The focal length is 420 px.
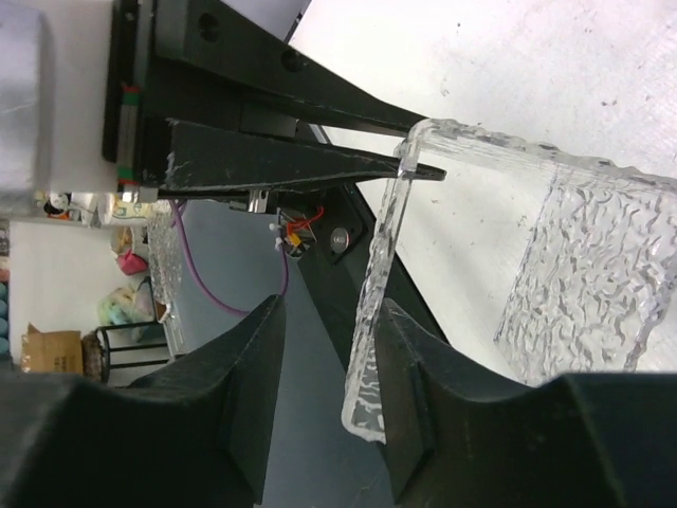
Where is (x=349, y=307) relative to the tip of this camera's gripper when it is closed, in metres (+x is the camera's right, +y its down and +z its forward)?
(0.018, 0.043, 0.324)

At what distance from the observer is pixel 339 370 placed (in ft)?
1.581

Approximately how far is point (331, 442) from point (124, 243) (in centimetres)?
249.2

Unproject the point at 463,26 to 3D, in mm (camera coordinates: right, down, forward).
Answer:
(119, -211, 386)

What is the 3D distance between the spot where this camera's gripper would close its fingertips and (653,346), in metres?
0.243

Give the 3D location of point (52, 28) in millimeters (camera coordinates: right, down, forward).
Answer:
(-77, -61, 111)

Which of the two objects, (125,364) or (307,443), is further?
(125,364)

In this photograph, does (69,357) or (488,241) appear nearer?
(488,241)

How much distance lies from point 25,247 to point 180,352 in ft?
7.027

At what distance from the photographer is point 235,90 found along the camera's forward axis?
149mm

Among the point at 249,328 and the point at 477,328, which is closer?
the point at 249,328

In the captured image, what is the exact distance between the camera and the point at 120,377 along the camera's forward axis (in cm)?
199.7

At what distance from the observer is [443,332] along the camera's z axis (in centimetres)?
38.7

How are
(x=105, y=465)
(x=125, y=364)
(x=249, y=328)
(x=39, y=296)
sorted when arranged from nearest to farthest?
(x=105, y=465)
(x=249, y=328)
(x=125, y=364)
(x=39, y=296)

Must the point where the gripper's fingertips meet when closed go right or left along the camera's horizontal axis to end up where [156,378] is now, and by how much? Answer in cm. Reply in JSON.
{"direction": "left", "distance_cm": 3.0}

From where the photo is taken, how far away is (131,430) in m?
0.044

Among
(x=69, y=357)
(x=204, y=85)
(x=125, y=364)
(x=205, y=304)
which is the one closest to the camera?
(x=204, y=85)

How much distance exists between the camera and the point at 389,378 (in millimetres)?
106

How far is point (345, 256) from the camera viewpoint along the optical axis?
484mm

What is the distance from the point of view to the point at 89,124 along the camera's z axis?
0.125m

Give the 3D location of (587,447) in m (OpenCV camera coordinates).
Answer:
(0.019, 0.015, 0.031)

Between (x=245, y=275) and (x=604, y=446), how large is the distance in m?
0.640

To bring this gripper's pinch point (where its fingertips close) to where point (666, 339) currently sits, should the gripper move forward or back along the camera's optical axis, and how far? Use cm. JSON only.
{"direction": "forward", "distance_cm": 11.2}

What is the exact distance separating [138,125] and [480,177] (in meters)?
0.305

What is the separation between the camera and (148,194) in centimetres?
14.2

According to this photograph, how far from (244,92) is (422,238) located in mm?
287
